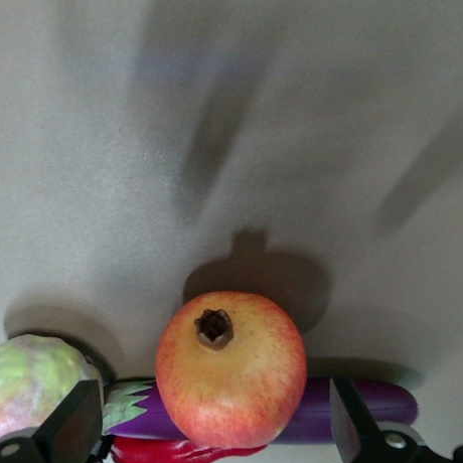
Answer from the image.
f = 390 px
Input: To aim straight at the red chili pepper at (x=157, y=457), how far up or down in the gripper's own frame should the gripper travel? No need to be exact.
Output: Offset is 4 inches down.
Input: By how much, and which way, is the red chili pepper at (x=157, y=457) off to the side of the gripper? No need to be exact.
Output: Close to 2 inches to the left.
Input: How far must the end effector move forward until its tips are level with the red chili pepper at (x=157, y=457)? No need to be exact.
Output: 4 inches more.
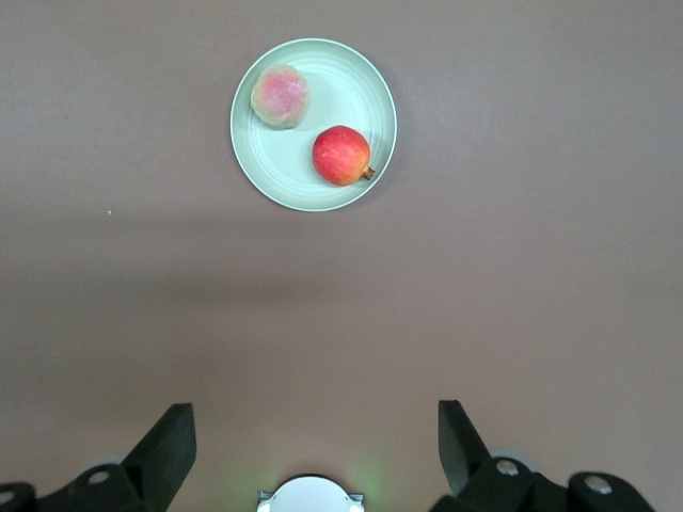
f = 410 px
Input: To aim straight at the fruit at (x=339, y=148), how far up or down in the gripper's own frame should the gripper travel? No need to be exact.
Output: Offset is 6 inches up.
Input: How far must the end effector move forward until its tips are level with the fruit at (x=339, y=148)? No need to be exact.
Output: 15 inches more.
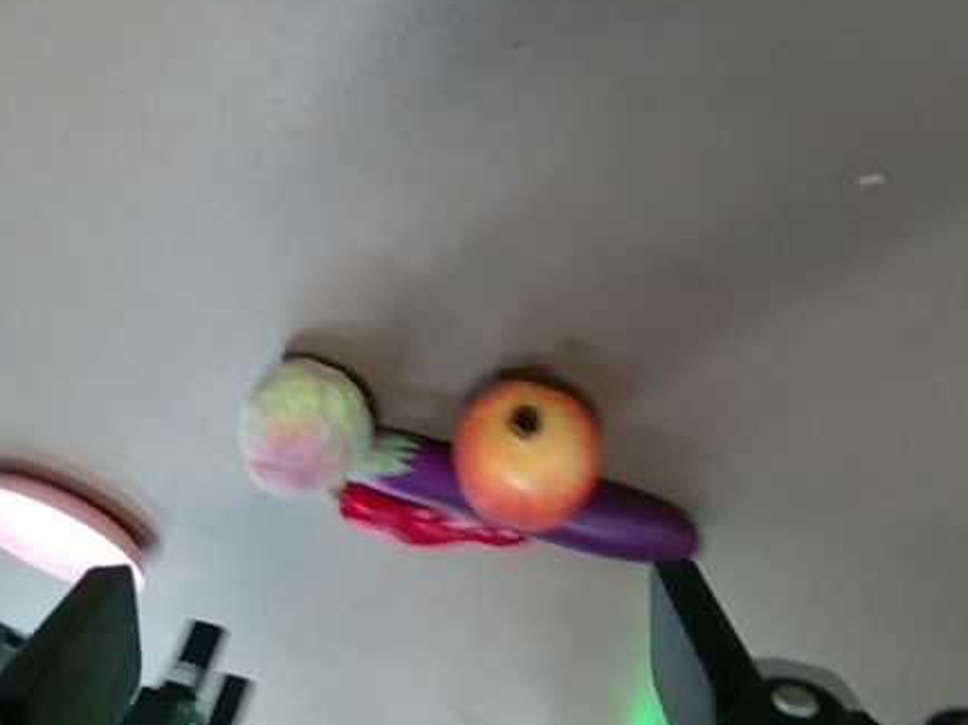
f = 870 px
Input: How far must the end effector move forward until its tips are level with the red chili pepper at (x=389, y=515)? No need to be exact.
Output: 15 inches more.
